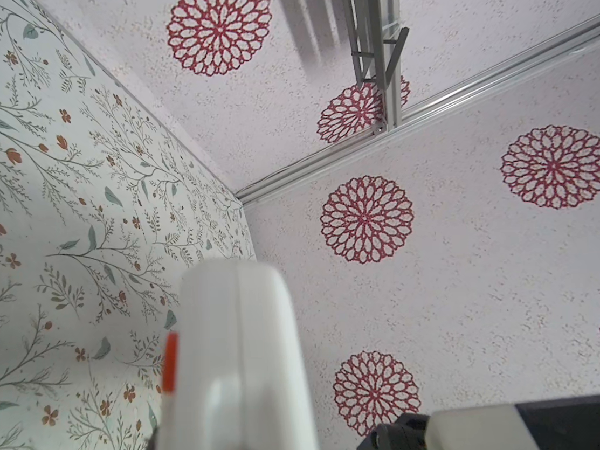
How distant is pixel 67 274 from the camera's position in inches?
11.48

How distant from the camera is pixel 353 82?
81.7 centimetres

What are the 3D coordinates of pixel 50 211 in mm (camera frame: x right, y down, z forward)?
(-234, -13, 297)

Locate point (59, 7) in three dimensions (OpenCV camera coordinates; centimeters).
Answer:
(-32.5, -27.8, 44.2)

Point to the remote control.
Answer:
(248,372)

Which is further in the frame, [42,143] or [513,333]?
[513,333]

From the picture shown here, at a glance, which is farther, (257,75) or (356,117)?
(356,117)

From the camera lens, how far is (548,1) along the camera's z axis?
816mm

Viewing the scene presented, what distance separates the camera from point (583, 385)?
75.7 centimetres

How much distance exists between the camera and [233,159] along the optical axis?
0.88 meters

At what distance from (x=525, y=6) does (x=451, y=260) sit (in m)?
0.46

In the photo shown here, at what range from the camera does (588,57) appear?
91.9 cm

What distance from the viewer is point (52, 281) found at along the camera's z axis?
0.27 m

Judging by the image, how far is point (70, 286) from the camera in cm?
29.1

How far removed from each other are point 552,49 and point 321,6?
55.3cm

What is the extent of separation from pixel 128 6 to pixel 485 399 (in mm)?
896

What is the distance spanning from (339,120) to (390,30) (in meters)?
0.25

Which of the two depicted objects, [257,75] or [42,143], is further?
[257,75]
